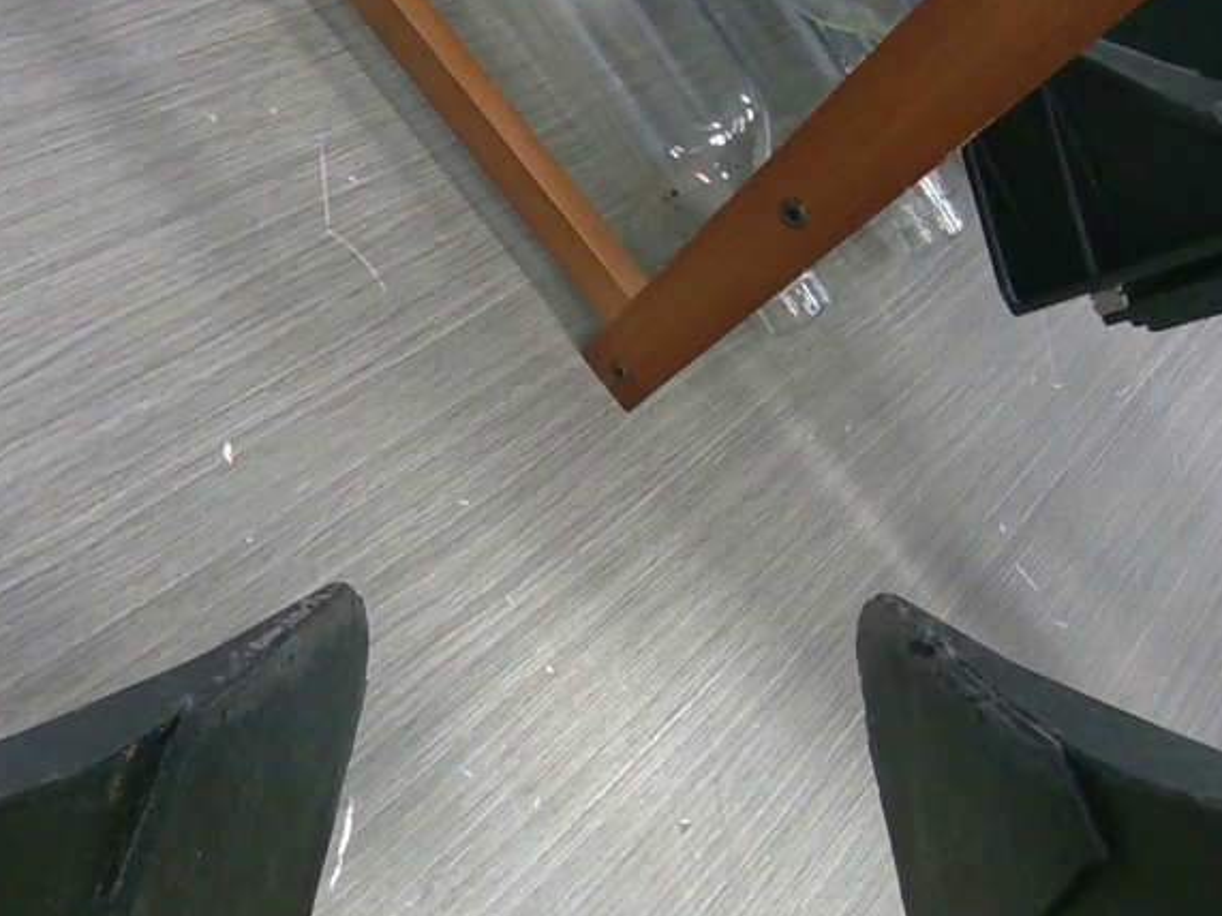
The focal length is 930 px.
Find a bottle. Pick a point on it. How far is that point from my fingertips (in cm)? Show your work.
Where the fingertips would meet: at (607, 605), depth ≈ 14.9 cm
Bottle: at (619, 37), depth ≈ 35.1 cm
Forward = object depth - fingertip depth = 35.1 - 14.9 = 20.2 cm
Right of the fingertips ≈ 0.1 cm
Down from the fingertips ≈ -19.2 cm
Total distance = √(forward² + right² + down²) = √(20.2² + 0.1² + (-19.2)²) = 27.9 cm
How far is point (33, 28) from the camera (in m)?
0.29
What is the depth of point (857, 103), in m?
0.21
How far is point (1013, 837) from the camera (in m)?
0.09
